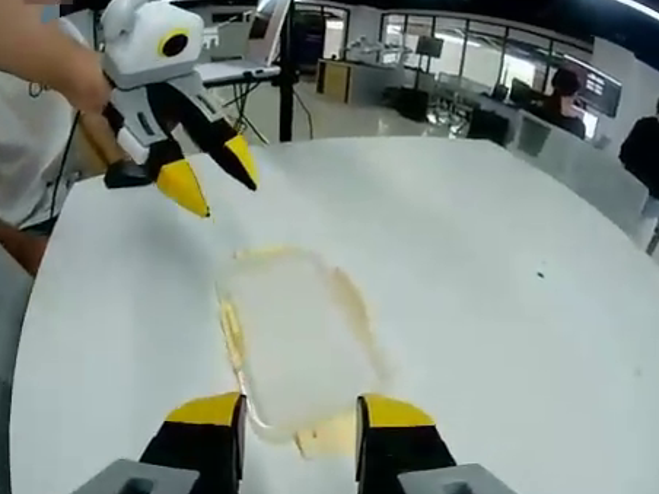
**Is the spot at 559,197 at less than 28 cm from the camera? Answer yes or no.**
No.

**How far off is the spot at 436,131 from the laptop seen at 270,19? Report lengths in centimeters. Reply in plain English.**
I'd say 390.1 cm.

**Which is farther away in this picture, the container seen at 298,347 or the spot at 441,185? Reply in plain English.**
Farther: the spot at 441,185

